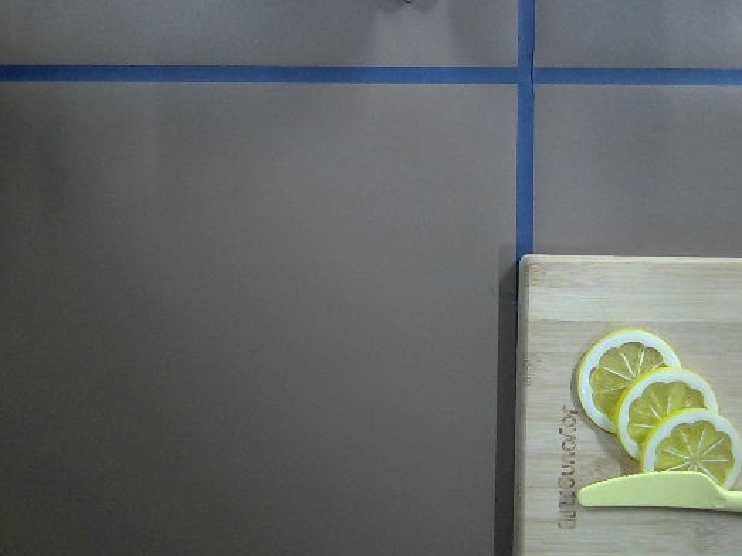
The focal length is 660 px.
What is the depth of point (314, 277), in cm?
38.9
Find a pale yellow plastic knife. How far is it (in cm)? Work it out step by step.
Position in the image: (668, 488)
Edges: (698, 509), (700, 473)
Size in the image = sqrt((700 - 698)^2 + (509 - 473)^2) = 36 px
Real size: about 2.1 cm
Distance from the camera = focal length * real size / size in the image = 660 * 2.1 / 36 = 38.5 cm
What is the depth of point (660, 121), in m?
0.388
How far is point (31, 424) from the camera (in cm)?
38.9
